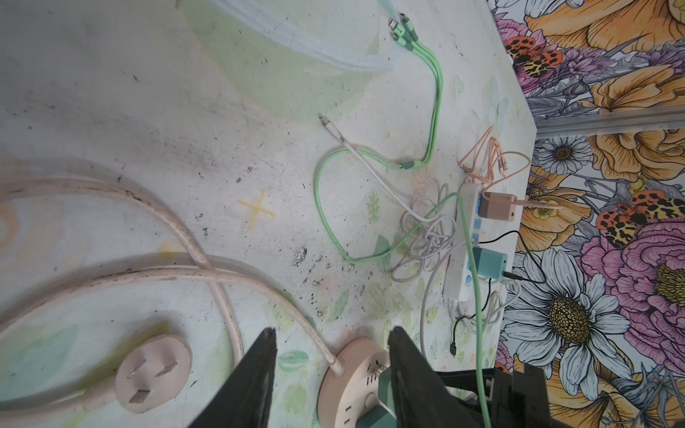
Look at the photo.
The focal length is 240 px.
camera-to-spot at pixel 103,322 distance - 0.141 metres.
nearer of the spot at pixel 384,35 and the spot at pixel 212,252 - The spot at pixel 212,252.
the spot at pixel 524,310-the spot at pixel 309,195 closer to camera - The spot at pixel 309,195.
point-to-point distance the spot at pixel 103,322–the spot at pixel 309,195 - 0.157 metres.
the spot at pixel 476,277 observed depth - 0.315 metres.
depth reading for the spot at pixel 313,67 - 0.214 metres.
